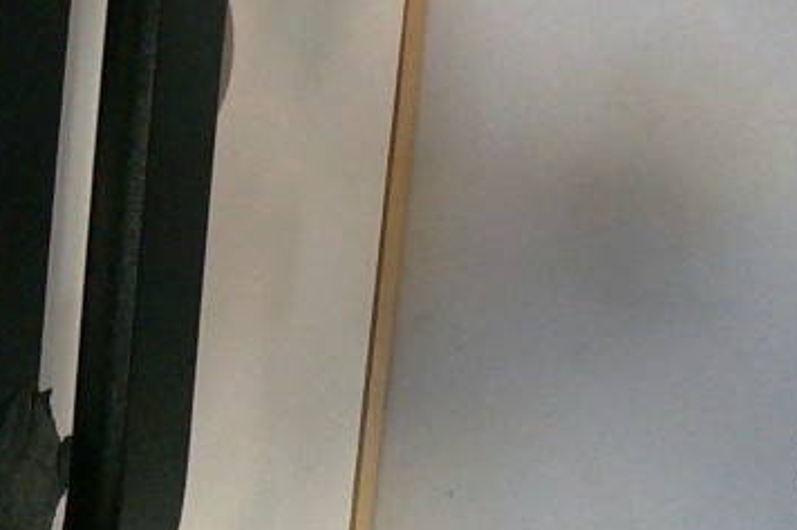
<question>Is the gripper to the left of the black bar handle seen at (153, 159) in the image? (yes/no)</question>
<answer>no</answer>
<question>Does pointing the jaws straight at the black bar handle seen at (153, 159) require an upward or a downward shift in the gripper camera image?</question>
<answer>up</answer>
